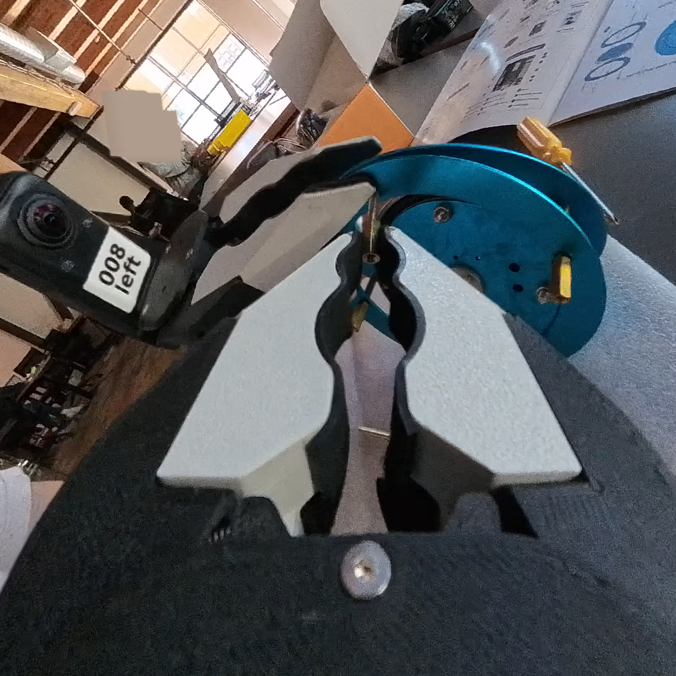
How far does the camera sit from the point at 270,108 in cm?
205.8

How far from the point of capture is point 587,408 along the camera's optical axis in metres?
0.074

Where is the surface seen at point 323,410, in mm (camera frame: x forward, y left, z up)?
(77, 2, -12)

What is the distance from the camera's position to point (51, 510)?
0.225ft

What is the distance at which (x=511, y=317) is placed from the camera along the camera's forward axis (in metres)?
0.093

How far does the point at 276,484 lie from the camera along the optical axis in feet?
0.237

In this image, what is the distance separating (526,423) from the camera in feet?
0.237

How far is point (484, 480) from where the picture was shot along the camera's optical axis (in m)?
0.067

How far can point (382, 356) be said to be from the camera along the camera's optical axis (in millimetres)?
290

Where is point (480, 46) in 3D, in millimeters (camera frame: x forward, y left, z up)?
(431, -164, 333)

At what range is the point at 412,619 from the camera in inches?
2.01

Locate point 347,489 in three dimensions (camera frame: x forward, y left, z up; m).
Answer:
(0.250, -0.008, -0.079)
